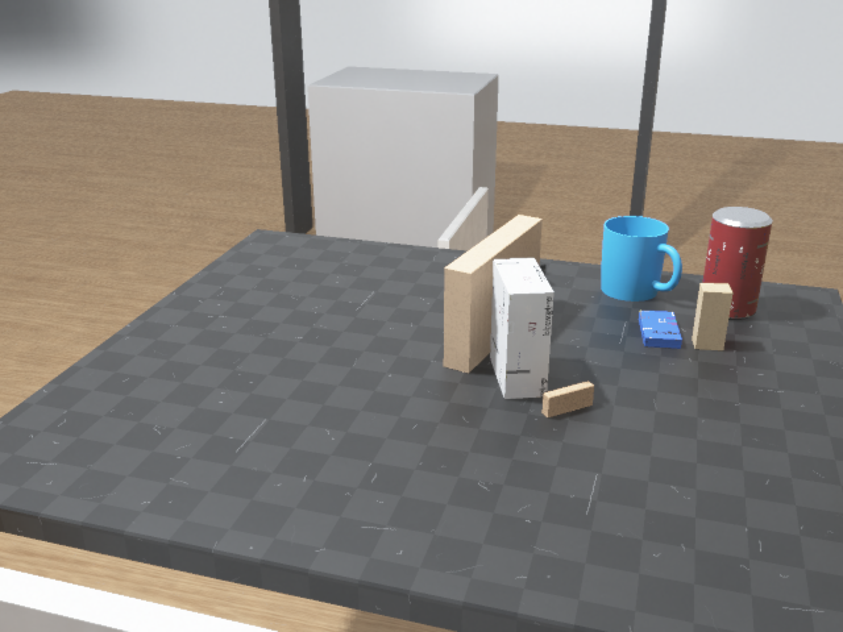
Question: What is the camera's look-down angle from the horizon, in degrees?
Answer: 25

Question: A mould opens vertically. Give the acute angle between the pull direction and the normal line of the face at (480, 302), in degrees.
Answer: 90

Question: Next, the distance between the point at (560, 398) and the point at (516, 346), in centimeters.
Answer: 6.5

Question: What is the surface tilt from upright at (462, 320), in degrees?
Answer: 0

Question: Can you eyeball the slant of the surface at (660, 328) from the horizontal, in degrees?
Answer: 0

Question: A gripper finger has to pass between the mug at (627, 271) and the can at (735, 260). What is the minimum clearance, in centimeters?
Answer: 2.7

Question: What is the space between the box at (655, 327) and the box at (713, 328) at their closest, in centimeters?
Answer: 1.5

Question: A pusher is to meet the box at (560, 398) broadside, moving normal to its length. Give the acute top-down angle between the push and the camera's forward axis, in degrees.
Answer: 26

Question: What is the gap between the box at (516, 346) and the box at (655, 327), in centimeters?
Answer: 13.4

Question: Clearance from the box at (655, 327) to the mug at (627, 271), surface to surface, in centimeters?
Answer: 4.0

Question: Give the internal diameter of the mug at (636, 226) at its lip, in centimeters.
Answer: 7.5

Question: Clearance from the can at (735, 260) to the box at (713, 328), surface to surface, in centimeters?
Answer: 5.9

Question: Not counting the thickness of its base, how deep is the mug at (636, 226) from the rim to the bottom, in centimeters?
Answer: 8.2

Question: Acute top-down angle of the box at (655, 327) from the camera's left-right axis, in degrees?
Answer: 83

